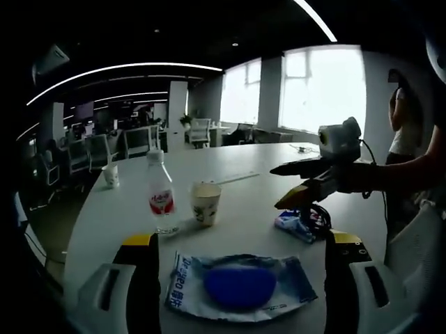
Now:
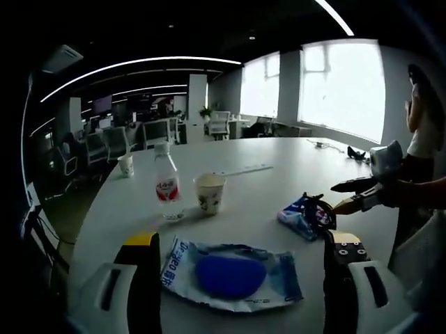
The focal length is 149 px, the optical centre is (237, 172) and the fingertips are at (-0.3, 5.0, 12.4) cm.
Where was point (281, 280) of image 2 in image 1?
[291, 283]
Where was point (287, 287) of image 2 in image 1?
[299, 289]
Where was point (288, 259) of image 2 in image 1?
[294, 262]
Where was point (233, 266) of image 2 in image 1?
[242, 277]
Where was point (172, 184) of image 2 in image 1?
[168, 196]
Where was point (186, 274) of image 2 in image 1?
[194, 291]
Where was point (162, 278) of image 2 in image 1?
[171, 299]
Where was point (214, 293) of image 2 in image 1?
[229, 307]
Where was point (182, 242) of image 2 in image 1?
[185, 258]
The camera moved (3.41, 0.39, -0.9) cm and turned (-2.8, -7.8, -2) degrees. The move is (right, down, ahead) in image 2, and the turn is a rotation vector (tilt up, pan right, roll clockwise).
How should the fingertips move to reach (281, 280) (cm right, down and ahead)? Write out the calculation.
In image 1: (291, 283)
Lens distortion: too large to triangulate
Depth by eye: about 17.5 cm
Right of the camera: about 6.7 cm
Down from the camera: about 16.6 cm
From the fingertips = (right, down, depth) - fingertips = (6.7, 16.6, 17.5) - (-0.3, 5.0, 12.4) = (7.0, 11.6, 5.1) cm
Between the fingers? no
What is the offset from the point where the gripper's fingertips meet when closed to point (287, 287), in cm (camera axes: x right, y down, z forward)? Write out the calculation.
In image 1: (299, 289)
Lens distortion: too large to triangulate
Depth by eye: about 15.9 cm
Right of the camera: about 7.3 cm
Down from the camera: about 16.8 cm
From the fingertips = (right, down, depth) - fingertips = (7.3, 16.8, 15.9) - (-0.3, 5.0, 12.4) = (7.6, 11.8, 3.5) cm
Between the fingers? no
